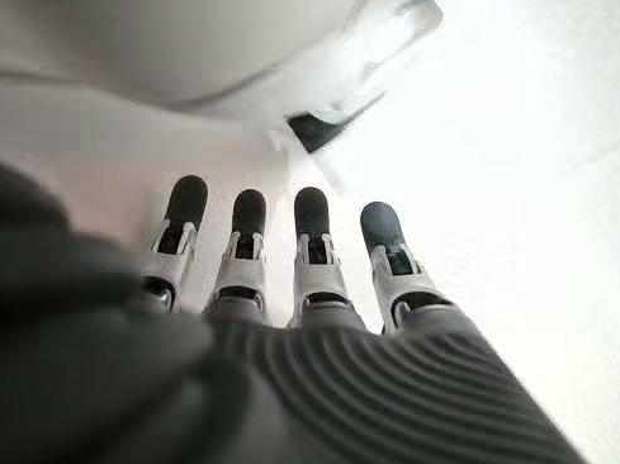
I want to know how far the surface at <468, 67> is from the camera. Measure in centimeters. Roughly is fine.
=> 56cm
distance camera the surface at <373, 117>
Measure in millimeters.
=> 583mm
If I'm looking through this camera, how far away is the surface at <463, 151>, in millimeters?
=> 587mm
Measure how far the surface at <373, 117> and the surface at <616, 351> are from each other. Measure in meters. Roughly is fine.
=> 0.50m
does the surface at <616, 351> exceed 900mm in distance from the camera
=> no
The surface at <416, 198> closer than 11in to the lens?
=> no
